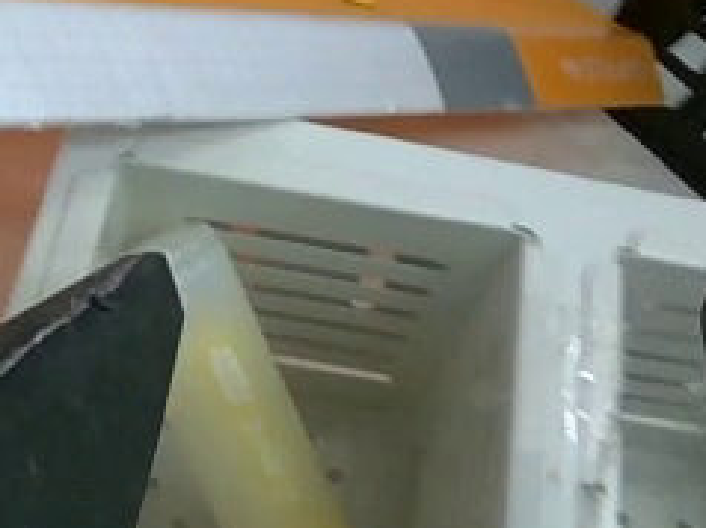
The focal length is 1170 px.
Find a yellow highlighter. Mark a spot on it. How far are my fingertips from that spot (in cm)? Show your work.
Where the fingertips would meet: pixel (434, 288), depth ≈ 14.9 cm
Yellow highlighter: pixel (238, 428), depth ≈ 20.5 cm
Ahead = object depth − fingertip depth = 20.5 − 14.9 = 5.6 cm
Right of the fingertips ≈ -3.6 cm
Down from the fingertips ≈ 3.1 cm
Distance = √(ahead² + right² + down²) = √(5.6² + (-3.6)² + 3.1²) = 7.3 cm
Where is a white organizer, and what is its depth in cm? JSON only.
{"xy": [482, 324], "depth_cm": 22.7}
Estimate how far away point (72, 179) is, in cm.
19.7
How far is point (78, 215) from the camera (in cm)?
19.4
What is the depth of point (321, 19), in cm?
24.5
